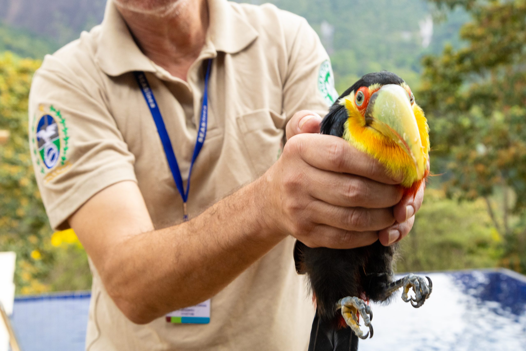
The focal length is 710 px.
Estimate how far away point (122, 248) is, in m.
0.898
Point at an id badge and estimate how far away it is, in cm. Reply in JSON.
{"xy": [191, 314], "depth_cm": 98.3}
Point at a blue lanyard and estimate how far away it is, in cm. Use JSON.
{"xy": [165, 133], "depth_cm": 100.3}
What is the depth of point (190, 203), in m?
1.027
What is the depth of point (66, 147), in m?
0.958
